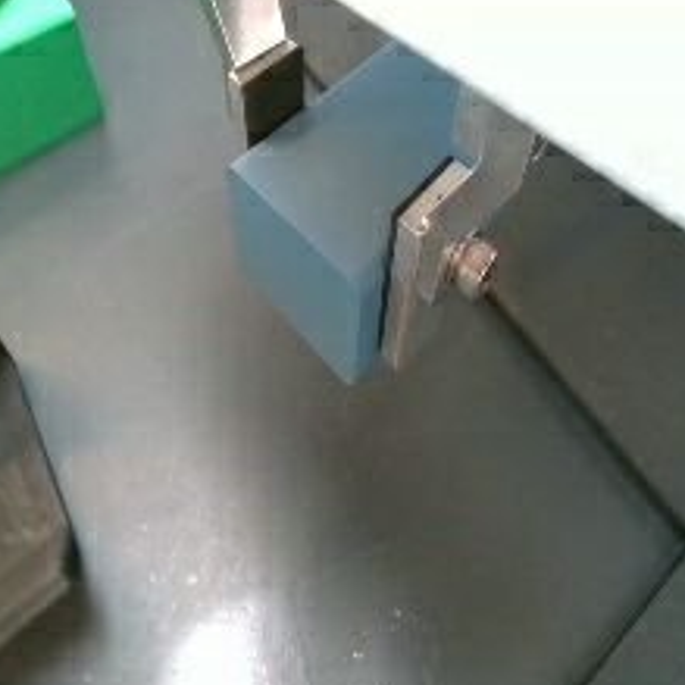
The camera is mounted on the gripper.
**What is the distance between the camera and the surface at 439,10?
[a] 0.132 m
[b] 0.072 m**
b

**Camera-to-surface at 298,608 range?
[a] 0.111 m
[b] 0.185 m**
b

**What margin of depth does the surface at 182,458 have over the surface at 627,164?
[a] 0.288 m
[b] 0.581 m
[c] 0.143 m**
c

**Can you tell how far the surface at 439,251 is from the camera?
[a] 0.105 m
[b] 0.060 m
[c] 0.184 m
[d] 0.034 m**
a

